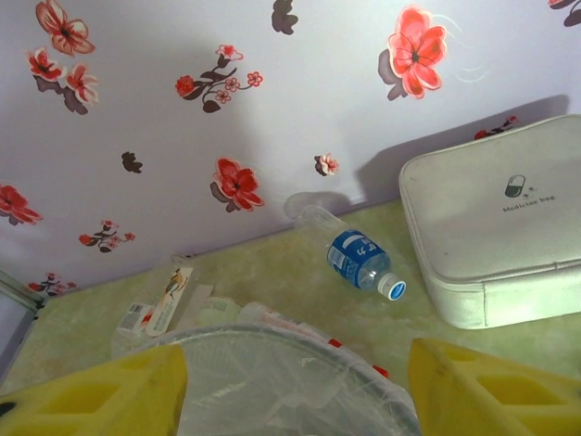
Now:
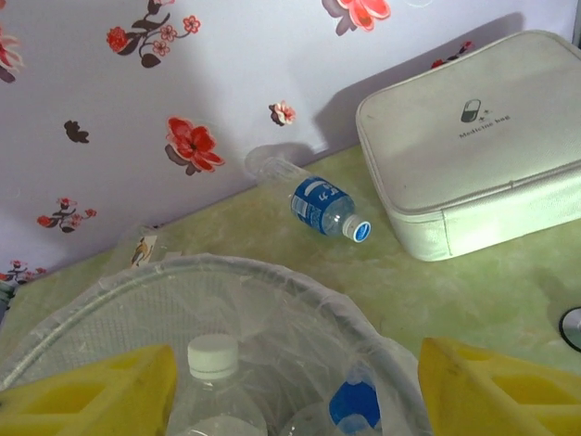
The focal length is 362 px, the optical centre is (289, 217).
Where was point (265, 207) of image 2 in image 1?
[299, 251]
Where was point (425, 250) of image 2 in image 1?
[460, 318]
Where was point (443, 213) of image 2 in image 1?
[484, 286]
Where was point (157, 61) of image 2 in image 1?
[218, 108]
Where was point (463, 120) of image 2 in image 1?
[507, 194]
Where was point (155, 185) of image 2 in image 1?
[194, 218]
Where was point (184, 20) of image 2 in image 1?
[249, 75]
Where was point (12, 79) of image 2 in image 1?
[85, 111]
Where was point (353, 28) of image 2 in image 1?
[404, 95]
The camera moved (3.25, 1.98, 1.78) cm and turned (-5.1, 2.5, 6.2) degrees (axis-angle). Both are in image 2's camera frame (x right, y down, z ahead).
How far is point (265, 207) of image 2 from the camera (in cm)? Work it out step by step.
Same point in image 1: (299, 251)
Lens distortion: small
Without the rotation = (299, 251) rotated by (5.1, -2.5, -6.2) degrees = (285, 218)
Parallax in x = 285 - 265 = 20 px
Pixels from centre = 285 - 289 = -4 px
Depth = (focal length * move right - pixels from centre * move ahead) / parallax = (362 * 3.25 - (-4) * 1.78) / 20 = (1176.5 - (-7.12)) / 20 = 1183.62 / 20 = 59.2 cm
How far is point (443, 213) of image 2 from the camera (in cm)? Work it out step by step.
Same point in image 1: (484, 286)
Lens distortion: small
Without the rotation = (484, 286) rotated by (5.1, -2.5, -6.2) degrees = (467, 232)
Parallax in x = 467 - 443 = 24 px
Pixels from centre = 467 - 289 = 178 px
Depth = (focal length * move right - pixels from centre * move ahead) / parallax = (362 * 3.25 - 178 * 1.78) / 24 = (1176.5 - 316.84) / 24 = 859.66 / 24 = 35.8 cm
